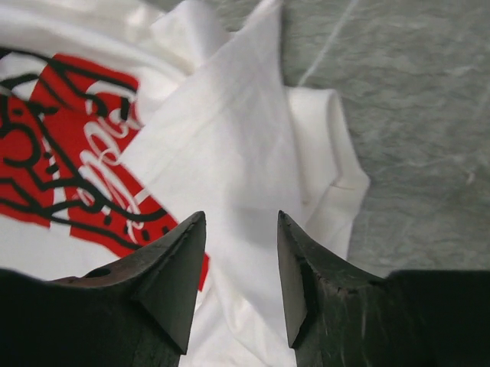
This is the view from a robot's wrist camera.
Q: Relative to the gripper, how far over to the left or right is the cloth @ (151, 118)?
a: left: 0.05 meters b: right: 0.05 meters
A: a
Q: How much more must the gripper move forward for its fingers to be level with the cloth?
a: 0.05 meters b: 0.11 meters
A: a
